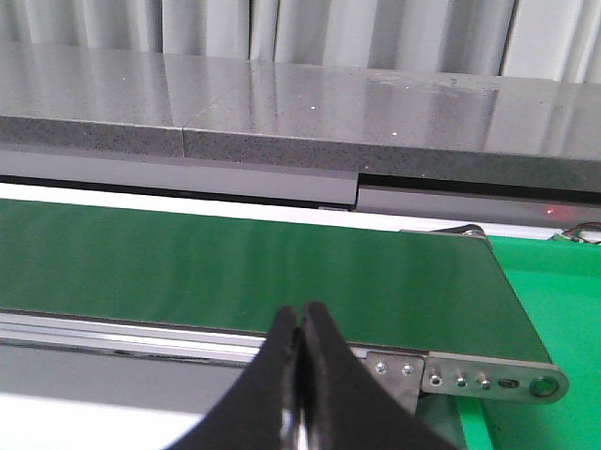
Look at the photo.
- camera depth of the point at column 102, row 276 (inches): 12.8
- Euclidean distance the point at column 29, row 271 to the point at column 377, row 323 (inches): 9.5
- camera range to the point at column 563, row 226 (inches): 23.2
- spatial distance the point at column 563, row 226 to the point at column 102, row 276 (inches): 21.3
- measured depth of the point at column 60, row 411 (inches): 12.1
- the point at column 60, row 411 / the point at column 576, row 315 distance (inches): 16.8
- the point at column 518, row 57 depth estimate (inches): 41.3
